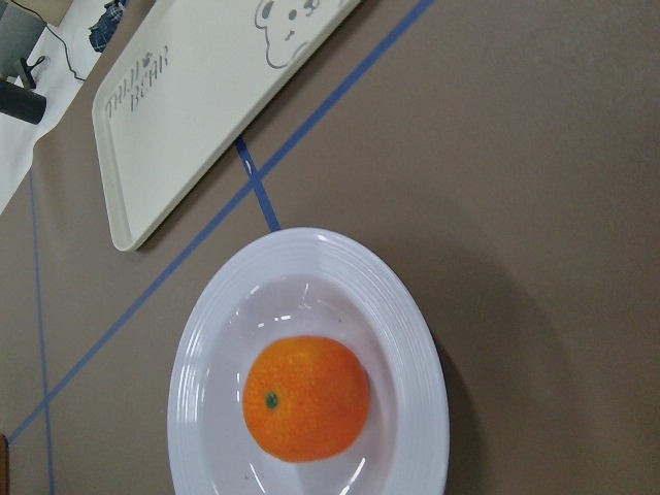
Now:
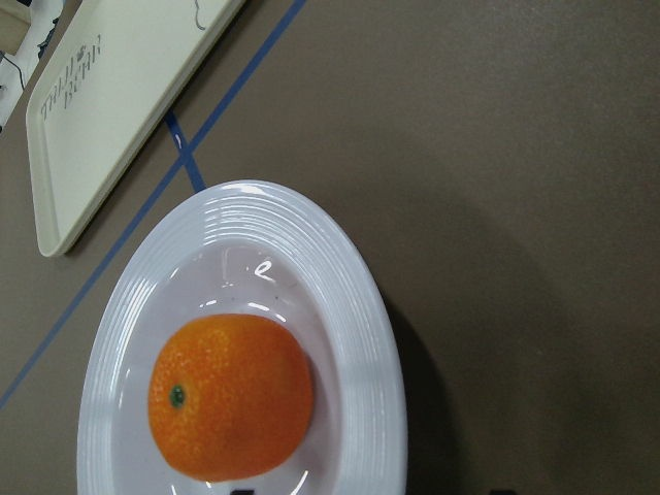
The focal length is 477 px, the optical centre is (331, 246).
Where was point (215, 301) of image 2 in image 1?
[288, 317]
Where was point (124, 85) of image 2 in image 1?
[193, 102]
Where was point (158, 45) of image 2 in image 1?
[228, 72]
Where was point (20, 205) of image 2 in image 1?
[86, 195]
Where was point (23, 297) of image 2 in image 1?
[94, 280]
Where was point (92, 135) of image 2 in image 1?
[161, 143]
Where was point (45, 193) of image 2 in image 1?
[115, 189]
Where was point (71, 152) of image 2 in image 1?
[140, 154]
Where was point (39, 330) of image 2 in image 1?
[112, 312]
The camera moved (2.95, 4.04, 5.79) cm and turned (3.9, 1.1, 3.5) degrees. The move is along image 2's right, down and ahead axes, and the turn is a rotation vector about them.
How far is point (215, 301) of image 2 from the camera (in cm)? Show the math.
In image 1: (288, 317)
Lens distortion: small
Without the rotation = (288, 317) rotated by (-3.9, -1.1, -3.5) degrees = (284, 354)
Parallax in x = 284 - 215 = 69 px
Pixels from centre = 284 - 331 = -47 px
Depth = (focal length * move right - pixels from centre * move ahead) / parallax = (477 * 2.95 - (-47) * 5.79) / 69 = (1407.15 - (-272.13)) / 69 = 1679.28 / 69 = 24.3 cm
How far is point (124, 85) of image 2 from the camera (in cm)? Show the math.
In image 1: (193, 102)
Lens distortion: small
Without the rotation = (193, 102) rotated by (-3.9, -1.1, -3.5) degrees = (178, 145)
Parallax in y = 145 - 85 = 60 px
Pixels from centre = 145 - 246 = -101 px
Depth = (focal length * move down - pixels from centre * move ahead) / parallax = (477 * 4.04 - (-101) * 5.79) / 60 = (1927.08 - (-584.79)) / 60 = 2511.87 / 60 = 41.9 cm
